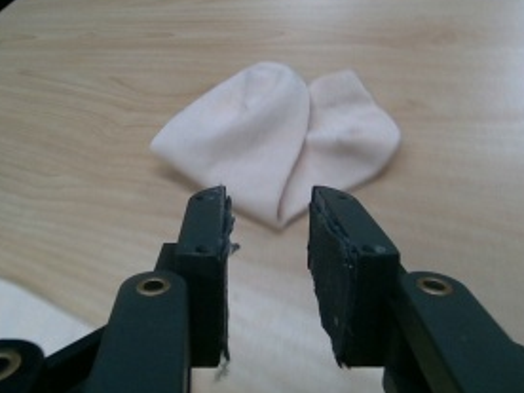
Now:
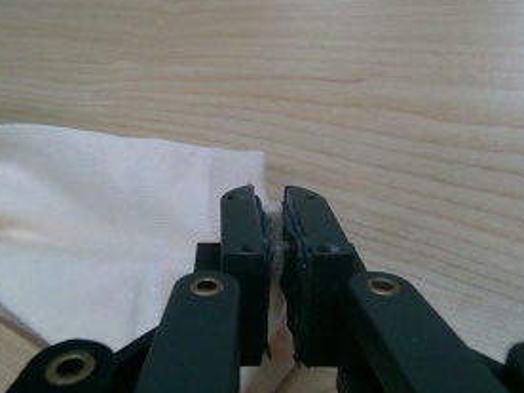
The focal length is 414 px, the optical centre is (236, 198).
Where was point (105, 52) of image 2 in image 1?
[53, 161]
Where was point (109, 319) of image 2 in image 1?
out of view
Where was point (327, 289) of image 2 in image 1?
on the gripper
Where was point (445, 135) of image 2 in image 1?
hidden
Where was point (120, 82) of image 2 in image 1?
[62, 201]
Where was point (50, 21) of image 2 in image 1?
[7, 115]
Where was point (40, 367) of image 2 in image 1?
on the gripper
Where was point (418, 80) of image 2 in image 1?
hidden
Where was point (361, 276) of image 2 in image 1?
on the gripper
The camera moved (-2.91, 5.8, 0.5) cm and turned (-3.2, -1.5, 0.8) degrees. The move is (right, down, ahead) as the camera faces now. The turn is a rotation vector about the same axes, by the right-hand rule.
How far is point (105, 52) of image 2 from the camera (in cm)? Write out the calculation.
In image 1: (53, 161)
Lens distortion: small
With the camera's turn undone = (53, 161) rotated by (3.2, 1.5, -0.8) degrees = (64, 141)
Parallax in y = 141 - 52 = 89 px
Pixels from centre = 141 - 198 = -57 px
Depth = (focal length * move down - pixels from centre * move ahead) / parallax = (414 * 5.8 - (-57) * 0.5) / 89 = (2401.2 - (-28.5)) / 89 = 2429.7 / 89 = 27.3 cm
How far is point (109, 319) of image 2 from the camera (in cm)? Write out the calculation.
In image 1: out of view, so can't triangulate
Depth by eye ≈ 12.4 cm
